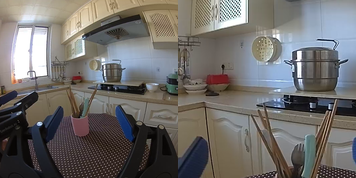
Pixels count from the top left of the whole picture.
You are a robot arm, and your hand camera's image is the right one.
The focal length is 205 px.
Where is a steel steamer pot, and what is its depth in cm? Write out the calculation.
Pixel: (314, 70)
Edges: (293, 80), (338, 58)
Size in the image = sqrt((338 - 293)^2 + (80 - 58)^2) = 50 px
Physical size: about 28.9 cm
Distance from the camera = focal length * physical size / size in the image = 205 * 28.9 / 50 = 118.5 cm
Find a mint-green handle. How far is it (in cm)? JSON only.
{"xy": [308, 157], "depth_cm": 38.4}
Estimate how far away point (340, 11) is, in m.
1.334
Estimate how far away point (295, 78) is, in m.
1.183
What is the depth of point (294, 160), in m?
0.391
